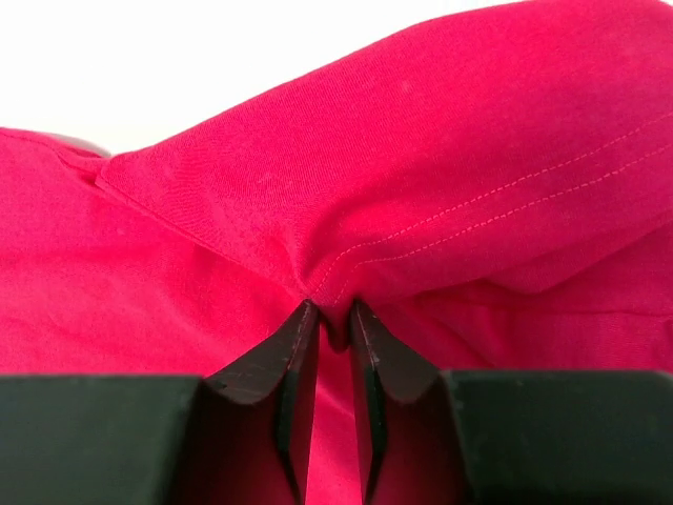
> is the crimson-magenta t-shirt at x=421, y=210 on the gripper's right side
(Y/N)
Y
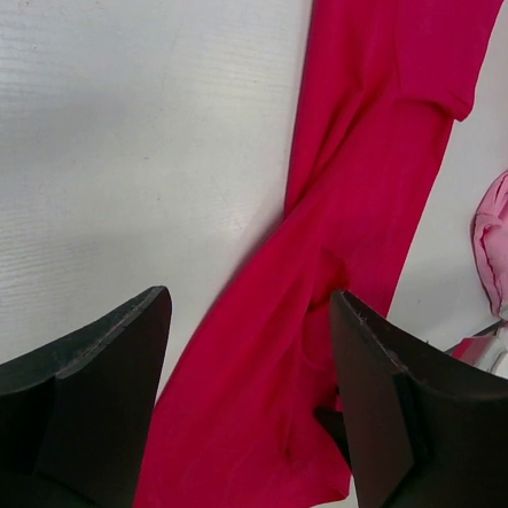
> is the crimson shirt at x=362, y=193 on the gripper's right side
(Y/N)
Y
